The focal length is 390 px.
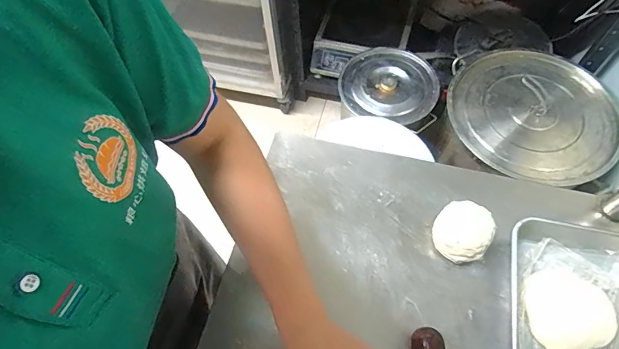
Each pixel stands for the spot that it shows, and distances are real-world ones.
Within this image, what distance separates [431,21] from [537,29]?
429 mm

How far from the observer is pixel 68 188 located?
0.706 feet

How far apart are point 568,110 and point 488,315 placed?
92.8 centimetres

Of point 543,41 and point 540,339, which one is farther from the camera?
point 543,41

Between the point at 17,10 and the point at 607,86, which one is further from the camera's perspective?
the point at 607,86

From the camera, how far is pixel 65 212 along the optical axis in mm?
218

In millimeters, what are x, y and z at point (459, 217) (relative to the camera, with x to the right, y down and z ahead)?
(200, 58, 523)

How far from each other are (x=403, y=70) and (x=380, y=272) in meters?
0.955

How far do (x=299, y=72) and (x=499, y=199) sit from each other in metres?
1.190

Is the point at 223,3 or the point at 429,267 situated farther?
the point at 223,3

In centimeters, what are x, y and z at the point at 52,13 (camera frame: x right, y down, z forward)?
(-13.4, -8.4, 20.5)

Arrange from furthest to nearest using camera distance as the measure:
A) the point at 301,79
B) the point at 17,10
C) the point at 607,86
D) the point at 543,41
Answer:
the point at 301,79, the point at 543,41, the point at 607,86, the point at 17,10

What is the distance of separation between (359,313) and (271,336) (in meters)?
0.118

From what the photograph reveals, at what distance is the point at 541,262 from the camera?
523 mm

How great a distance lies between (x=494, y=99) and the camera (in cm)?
117.4

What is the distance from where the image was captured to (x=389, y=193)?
589 mm

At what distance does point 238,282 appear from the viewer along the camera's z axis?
523 millimetres

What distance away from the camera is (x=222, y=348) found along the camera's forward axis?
0.504 metres

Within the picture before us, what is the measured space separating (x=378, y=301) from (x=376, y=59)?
1.018 m

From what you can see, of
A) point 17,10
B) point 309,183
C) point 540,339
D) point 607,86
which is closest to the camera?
point 17,10

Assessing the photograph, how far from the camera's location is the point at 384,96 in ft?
4.189

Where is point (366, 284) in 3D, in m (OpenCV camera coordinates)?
(0.078, 0.149, 0.532)

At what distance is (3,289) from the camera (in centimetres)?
20.0
